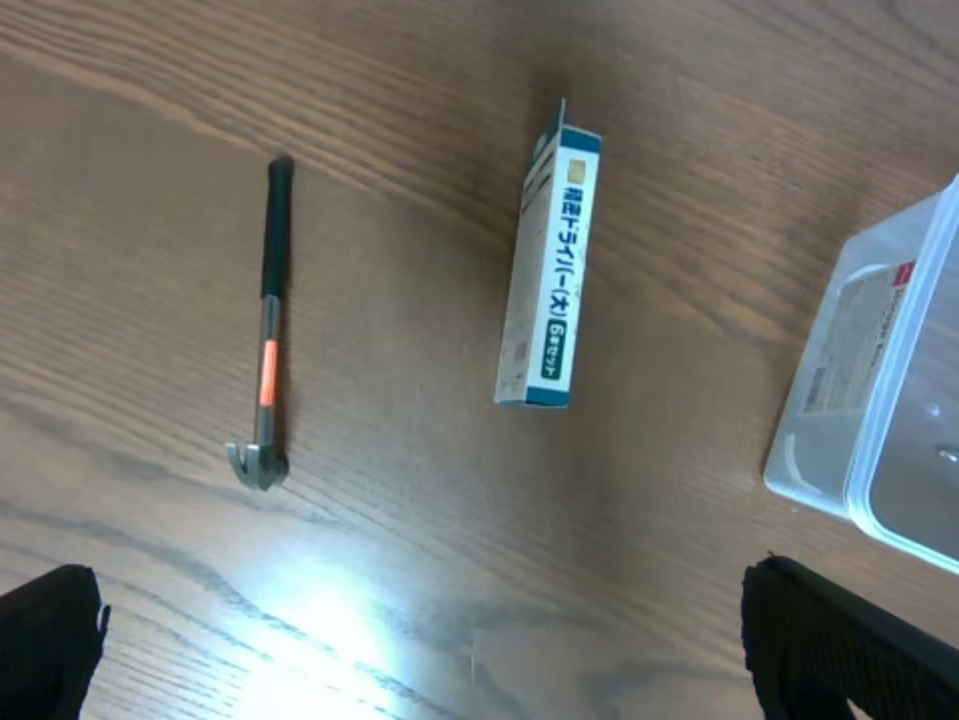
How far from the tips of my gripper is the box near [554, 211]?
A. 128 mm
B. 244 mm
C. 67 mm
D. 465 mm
B

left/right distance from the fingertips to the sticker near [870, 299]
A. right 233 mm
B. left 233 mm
A

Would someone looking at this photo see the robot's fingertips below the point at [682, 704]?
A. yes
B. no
B

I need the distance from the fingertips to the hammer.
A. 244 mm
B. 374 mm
A

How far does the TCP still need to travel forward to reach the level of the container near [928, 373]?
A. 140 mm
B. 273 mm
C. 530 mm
B

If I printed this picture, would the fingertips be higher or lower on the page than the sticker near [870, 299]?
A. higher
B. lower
B

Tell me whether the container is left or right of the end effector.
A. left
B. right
B

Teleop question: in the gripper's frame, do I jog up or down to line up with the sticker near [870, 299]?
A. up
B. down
B

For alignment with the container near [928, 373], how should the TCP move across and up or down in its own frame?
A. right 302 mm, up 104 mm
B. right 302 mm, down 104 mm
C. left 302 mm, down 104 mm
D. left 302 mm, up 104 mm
B

